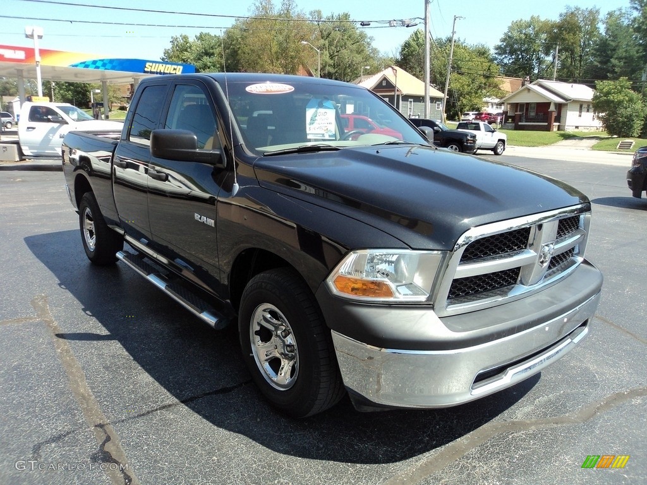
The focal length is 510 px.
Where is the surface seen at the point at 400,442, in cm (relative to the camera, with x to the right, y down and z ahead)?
(42, 108, 272)

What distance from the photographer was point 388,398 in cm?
227

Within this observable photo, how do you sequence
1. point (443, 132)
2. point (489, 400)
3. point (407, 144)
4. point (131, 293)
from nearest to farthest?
1. point (489, 400)
2. point (407, 144)
3. point (131, 293)
4. point (443, 132)

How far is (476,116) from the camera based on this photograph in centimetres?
6369

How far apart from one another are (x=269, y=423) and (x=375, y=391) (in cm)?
86

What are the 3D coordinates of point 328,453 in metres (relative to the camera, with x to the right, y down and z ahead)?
(0.02, 1.09, 2.62)

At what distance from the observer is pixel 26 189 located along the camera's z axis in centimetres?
1160

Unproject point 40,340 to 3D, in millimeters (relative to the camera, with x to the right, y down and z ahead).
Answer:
(-2154, 747, 3840)

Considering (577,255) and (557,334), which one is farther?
(577,255)

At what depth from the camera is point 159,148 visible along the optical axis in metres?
3.08

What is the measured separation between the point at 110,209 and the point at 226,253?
7.76ft

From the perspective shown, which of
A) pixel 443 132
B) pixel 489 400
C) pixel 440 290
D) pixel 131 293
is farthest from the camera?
pixel 443 132

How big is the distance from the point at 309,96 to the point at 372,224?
174 cm

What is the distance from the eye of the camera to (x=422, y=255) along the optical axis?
2234 millimetres

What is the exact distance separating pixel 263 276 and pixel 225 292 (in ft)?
2.06

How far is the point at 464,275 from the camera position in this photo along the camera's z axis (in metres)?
2.31

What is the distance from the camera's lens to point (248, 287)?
2.88m

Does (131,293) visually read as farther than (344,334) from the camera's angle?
Yes

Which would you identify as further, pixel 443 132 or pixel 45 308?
pixel 443 132

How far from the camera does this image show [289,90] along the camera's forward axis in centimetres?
368

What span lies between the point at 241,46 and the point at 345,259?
5918 cm

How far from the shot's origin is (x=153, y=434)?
2729mm

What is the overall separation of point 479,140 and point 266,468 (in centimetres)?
2537
